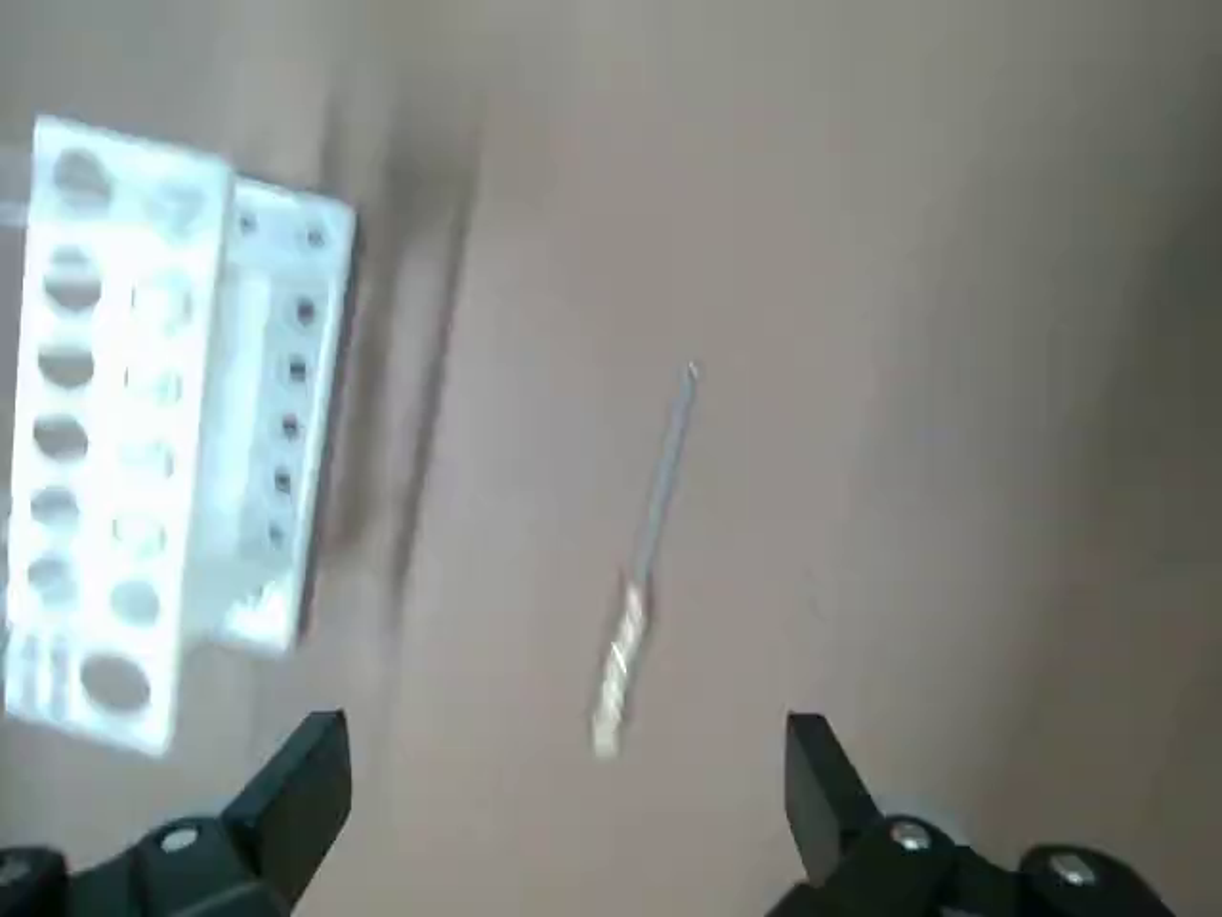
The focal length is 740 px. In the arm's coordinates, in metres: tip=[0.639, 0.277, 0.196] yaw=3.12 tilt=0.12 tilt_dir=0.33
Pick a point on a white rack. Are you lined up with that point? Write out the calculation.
White rack: at (153, 411)
Spot straight below the gripper: (643, 514)
Error right in the image ≈ -0.168 m
Error up in the image ≈ 0.055 m
Image right, in the arm's axes = (cos(yaw), sin(yaw)) = (cos(3.12), sin(3.12)) = (-1.000, 0.022)
Image up, in the arm's axes = (-sin(yaw), cos(yaw)) = (-0.022, -1.000)
Move = error right · image right + error up · image up = -0.168 · (-1.000, 0.022) + 0.055 · (-0.022, -1.000) = (0.167, -0.059) m
Goal = tip + move = (0.639, 0.277) + (0.167, -0.059) = (0.806, 0.218) m
Distance to move = √(0.167² + (-0.059)²) = 0.177 m
Lined up (within 0.02 m)? 0.177 ≥ 0.02, so no
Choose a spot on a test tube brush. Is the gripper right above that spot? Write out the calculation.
Test tube brush: at (644, 562)
Spot straight below the gripper: (643, 514)
Error right in the image ≈ 0.000 m
Error up in the image ≈ -0.024 m
Image right, in the arm's axes = (cos(yaw), sin(yaw)) = (cos(3.12), sin(3.12)) = (-1.000, 0.022)
Image up, in the arm's axes = (-sin(yaw), cos(yaw)) = (-0.022, -1.000)
Move = error right · image right + error up · image up = 0.000 · (-1.000, 0.022) + (-0.024) · (-0.022, -1.000) = (0.001, 0.024) m
Goal = tip + move = (0.639, 0.277) + (0.001, 0.024) = (0.640, 0.301) m
Distance to move = √(0.001² + 0.024²) = 0.024 m
Lined up (within 0.02 m)? 0.024 ≥ 0.02, so no
